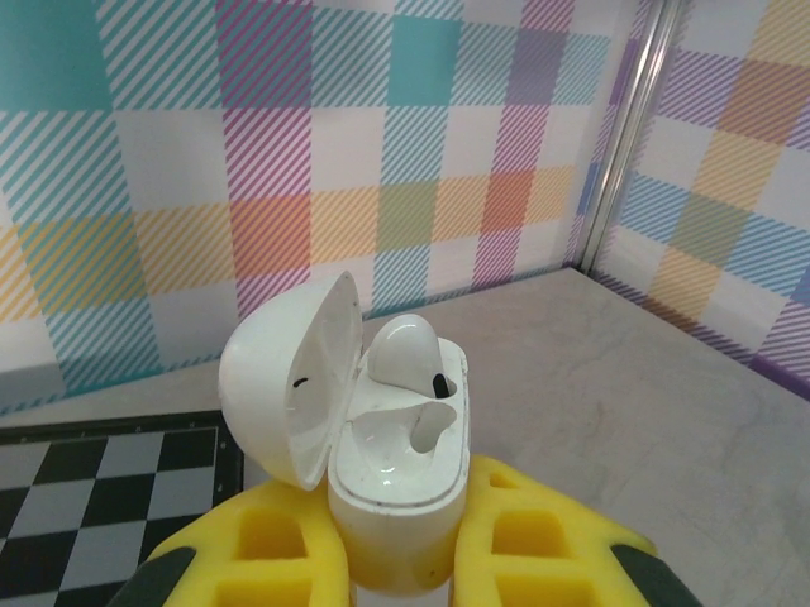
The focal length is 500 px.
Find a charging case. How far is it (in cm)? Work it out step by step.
Position in the image: (305, 410)
Edges: (268, 301), (457, 523)
Span in the image = sqrt((457 - 268)**2 + (523 - 301)**2) = 292 px
Physical span ~ 4.3 cm
Depth = focal length * physical span / span in the image = 500 * 4.3 / 292 = 7.4 cm
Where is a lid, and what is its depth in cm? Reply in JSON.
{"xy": [291, 357], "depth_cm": 6.6}
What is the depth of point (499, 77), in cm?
60.2
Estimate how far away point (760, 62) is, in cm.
61.9
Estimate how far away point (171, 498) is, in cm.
34.3
